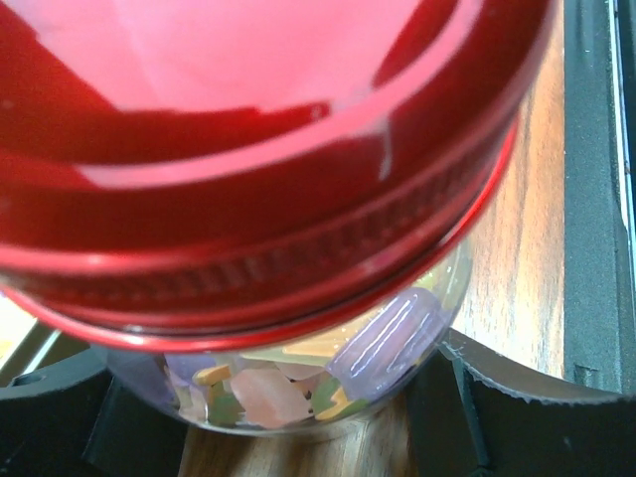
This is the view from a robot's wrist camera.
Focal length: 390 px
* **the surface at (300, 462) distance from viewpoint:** 13 cm
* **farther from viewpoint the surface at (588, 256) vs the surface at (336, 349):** the surface at (588, 256)
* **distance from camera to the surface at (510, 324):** 15 cm
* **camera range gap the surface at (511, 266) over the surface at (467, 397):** 8 cm
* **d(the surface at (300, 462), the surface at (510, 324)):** 9 cm
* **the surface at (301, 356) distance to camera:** 7 cm
